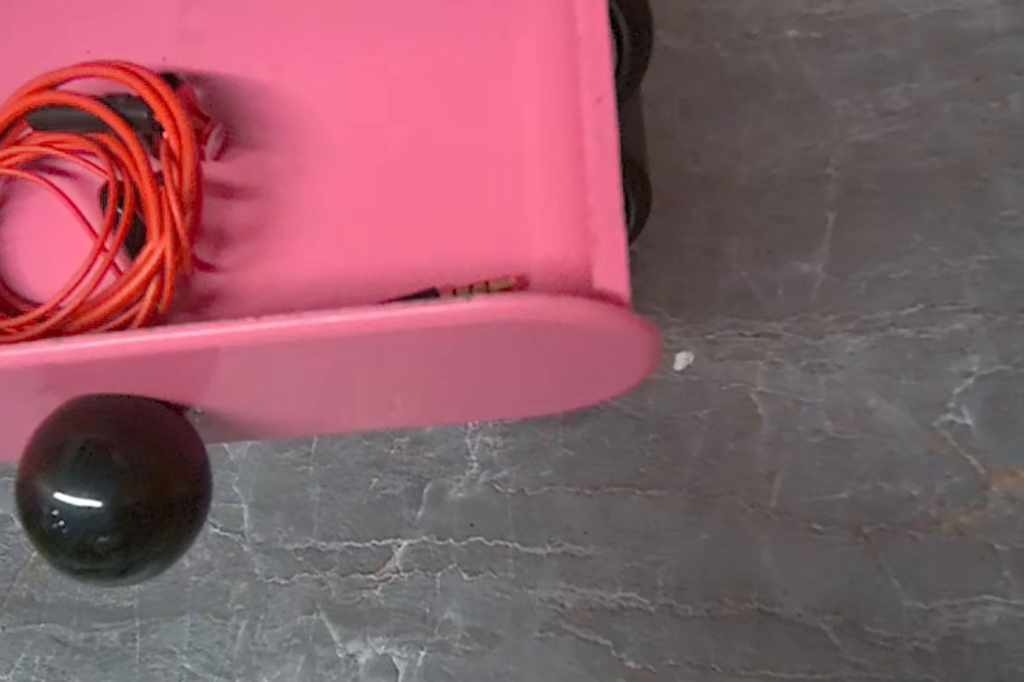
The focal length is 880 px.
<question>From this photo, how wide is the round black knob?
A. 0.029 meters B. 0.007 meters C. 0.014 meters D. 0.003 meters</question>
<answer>A.</answer>
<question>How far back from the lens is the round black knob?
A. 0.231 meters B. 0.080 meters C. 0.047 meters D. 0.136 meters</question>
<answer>D.</answer>
